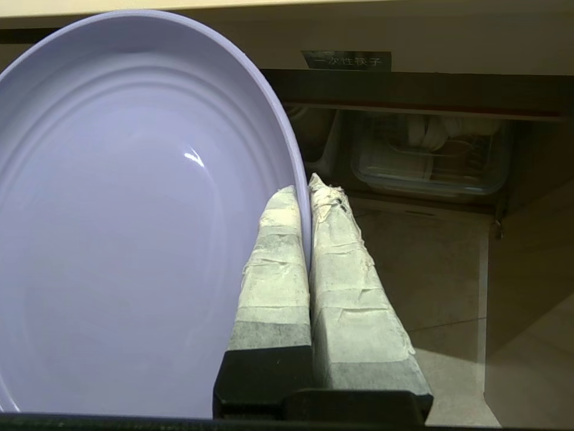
Give an estimate of the distance between the lavender dish at column 92, row 239 and the spot at column 24, row 88. Answer: 3.1 in
Give an estimate of the distance between the spot at column 191, row 220 and the small black label at column 345, row 60. Answer: 7.2 in
Give an estimate of the distance between the spot at column 547, row 225 and the spot at column 481, row 373. Answer: 20.8 in
Give an estimate of the distance between the spot at column 438, row 184 and the spot at column 220, row 231. Answer: 26.9 in
Checking: how far is the small black label at column 345, row 60 from my camera right now? Answer: 11.0 in
